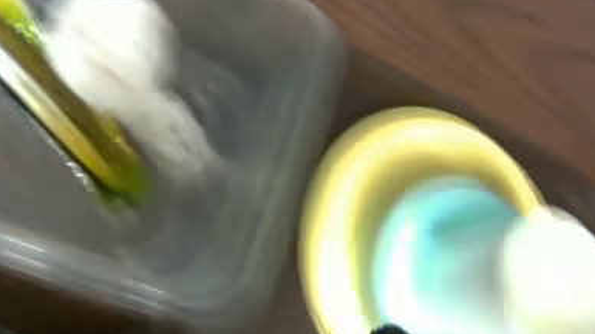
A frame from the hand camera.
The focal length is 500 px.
Operator: Now determine: the spot at <580, 319> or the spot at <350, 169>, which is farther from the camera?
Robot: The spot at <350, 169>.
Operator: The yellow plate at pixel <342, 229> to the spot at <397, 268>, how far? Write "absent" for anything that's not in the picture.
Robot: 0.041 meters.
Operator: Where in the image do you see a light blue bowl, and how far from the camera (in m)? Write "absent" for anything that's not in the picture.
Robot: <441, 259>, 0.297 meters
Operator: Estimate depth: the spot at <152, 181>.
Robot: 0.253 meters.
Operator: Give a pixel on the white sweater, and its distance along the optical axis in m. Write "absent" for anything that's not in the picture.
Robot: absent
